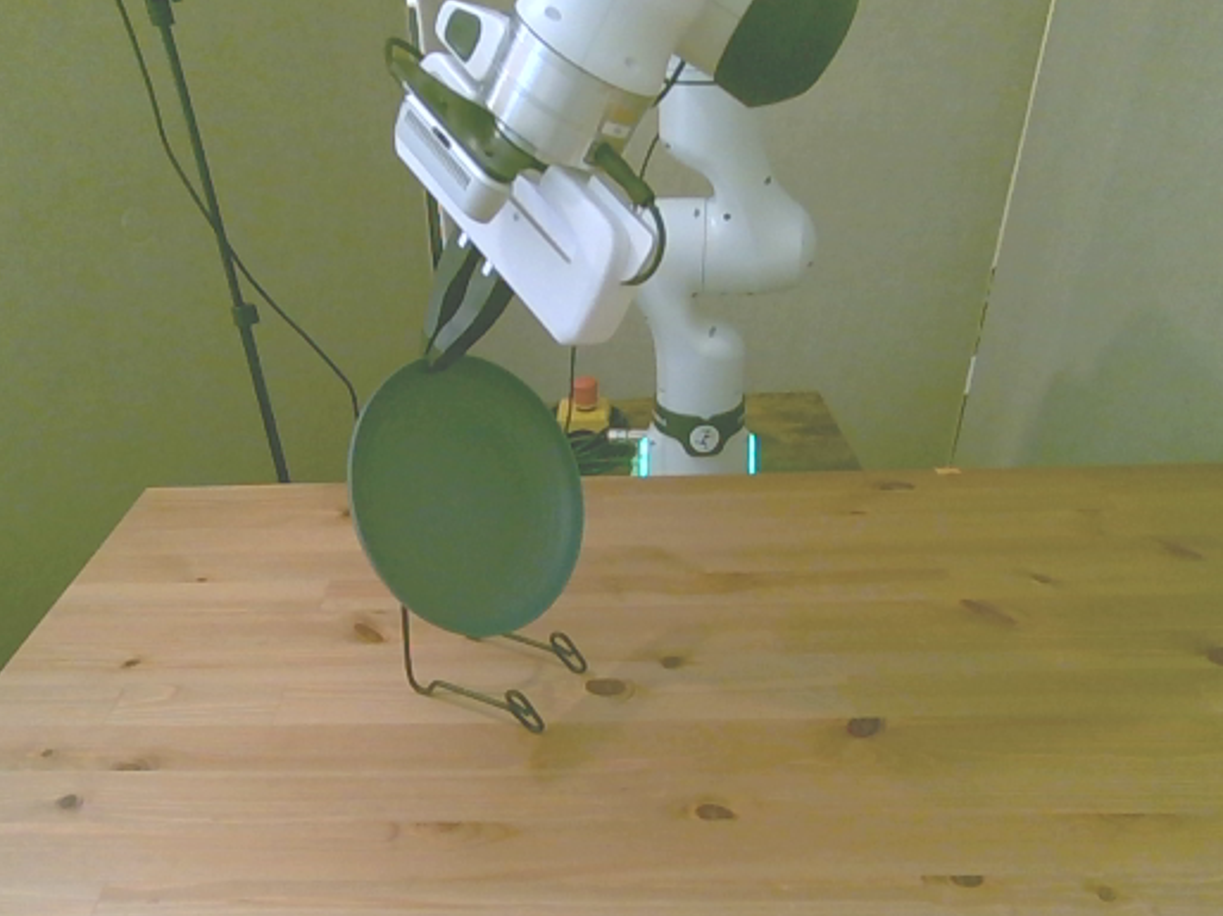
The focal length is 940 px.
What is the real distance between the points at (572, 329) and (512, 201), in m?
0.084
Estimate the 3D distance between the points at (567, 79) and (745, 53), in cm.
12.3
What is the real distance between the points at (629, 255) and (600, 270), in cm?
1.8
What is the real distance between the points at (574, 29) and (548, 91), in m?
0.031
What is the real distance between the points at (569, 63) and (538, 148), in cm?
5.1
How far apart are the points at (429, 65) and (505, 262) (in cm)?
12.6
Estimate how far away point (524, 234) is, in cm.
53.2
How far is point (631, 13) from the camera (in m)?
0.453
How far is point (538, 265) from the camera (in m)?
0.528
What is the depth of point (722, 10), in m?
0.515
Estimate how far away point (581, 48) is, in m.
0.463
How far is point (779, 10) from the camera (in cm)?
50.9
